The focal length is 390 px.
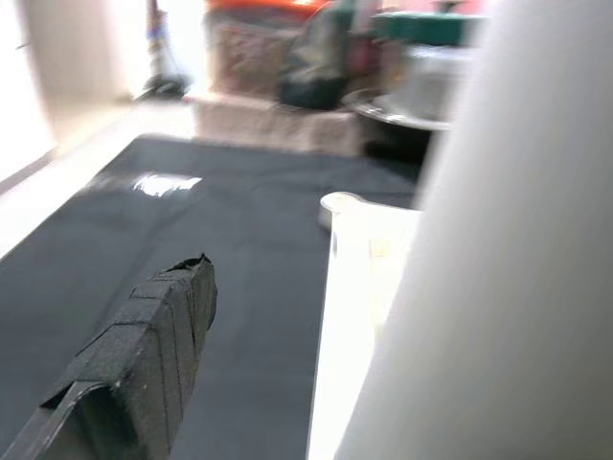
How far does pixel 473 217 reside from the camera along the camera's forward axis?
9.6 centimetres

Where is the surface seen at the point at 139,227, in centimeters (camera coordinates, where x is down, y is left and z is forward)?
(0.4, 23.1, 53.7)

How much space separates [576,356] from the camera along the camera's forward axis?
8.6 centimetres

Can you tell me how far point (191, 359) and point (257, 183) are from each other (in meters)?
0.607

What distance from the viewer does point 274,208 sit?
618 millimetres

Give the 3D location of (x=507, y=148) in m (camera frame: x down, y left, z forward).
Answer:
(-0.018, -0.047, 0.089)

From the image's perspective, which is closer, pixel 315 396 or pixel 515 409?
pixel 515 409

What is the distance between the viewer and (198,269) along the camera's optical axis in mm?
98

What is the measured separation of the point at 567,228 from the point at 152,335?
0.087 metres

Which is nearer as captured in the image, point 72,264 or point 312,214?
point 72,264

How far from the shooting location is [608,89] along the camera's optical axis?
76 mm

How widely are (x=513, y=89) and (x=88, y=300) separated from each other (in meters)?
0.447

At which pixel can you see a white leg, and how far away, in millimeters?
(480, 287), 95 millimeters

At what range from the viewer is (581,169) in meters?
0.079

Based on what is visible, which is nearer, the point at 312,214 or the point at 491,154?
the point at 491,154

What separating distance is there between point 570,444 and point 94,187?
26.23 inches

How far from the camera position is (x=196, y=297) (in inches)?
3.73

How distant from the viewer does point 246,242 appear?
0.533 m
